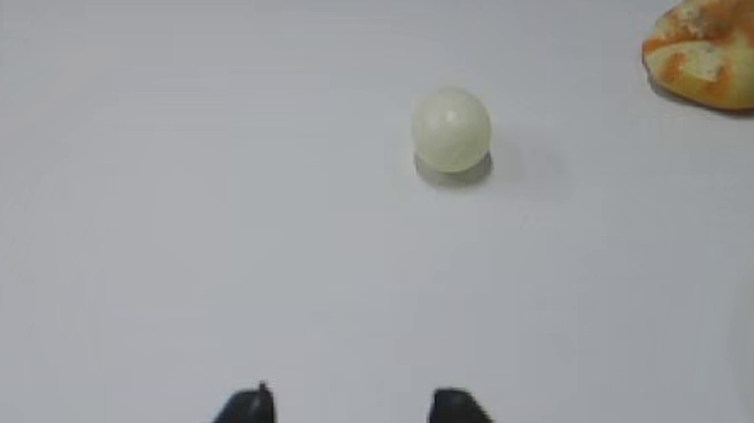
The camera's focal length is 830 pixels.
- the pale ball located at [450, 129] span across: 4.2cm
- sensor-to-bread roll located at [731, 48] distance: 47.4cm
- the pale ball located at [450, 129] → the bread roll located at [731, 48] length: 17.3cm
